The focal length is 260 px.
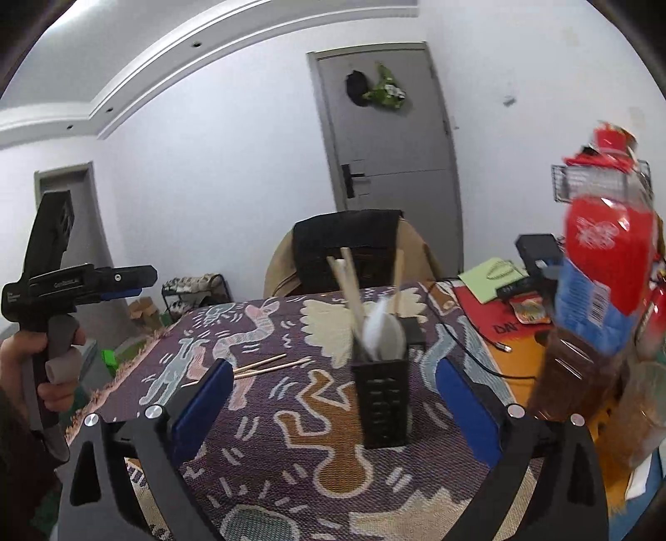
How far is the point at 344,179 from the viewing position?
1.639 metres

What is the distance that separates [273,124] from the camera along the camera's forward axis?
1.525 metres

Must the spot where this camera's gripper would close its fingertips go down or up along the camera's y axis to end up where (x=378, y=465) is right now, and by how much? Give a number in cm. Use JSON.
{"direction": "down", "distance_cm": 14.3}

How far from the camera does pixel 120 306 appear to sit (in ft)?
6.921

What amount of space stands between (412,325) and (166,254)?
2453mm

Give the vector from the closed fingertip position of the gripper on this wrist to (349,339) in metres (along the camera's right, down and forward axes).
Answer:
(0.028, 0.055, 0.298)

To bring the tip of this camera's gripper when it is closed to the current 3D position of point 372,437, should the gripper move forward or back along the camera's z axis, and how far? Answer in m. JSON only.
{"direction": "forward", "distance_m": 0.090}

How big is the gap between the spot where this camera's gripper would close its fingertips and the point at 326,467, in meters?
0.172

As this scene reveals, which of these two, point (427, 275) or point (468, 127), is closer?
point (427, 275)

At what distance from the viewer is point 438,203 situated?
1620 millimetres

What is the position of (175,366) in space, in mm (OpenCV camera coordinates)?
(-310, 159, 421)

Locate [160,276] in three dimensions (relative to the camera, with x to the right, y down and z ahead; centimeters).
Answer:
(-169.8, -9.1, 212.2)

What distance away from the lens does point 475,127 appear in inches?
40.52

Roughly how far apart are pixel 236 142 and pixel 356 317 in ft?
6.242

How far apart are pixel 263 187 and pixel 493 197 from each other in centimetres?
149.6

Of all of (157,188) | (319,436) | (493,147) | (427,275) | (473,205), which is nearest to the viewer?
(319,436)

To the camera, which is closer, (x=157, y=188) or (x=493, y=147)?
(x=493, y=147)

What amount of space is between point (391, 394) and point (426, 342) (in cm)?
21.1

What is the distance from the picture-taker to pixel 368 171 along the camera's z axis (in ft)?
5.242

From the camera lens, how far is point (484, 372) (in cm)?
28.1

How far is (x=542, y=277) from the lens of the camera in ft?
0.956

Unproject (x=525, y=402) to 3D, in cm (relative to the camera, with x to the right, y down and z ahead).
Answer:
(22.8, 13.8, 21.5)

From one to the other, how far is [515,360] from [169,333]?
0.735 meters

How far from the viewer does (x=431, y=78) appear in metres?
1.248

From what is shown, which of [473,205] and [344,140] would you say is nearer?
[473,205]

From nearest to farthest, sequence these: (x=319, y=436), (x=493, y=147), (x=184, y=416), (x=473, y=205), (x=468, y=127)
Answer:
(x=184, y=416), (x=319, y=436), (x=493, y=147), (x=468, y=127), (x=473, y=205)

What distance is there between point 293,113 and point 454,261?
1.597 metres
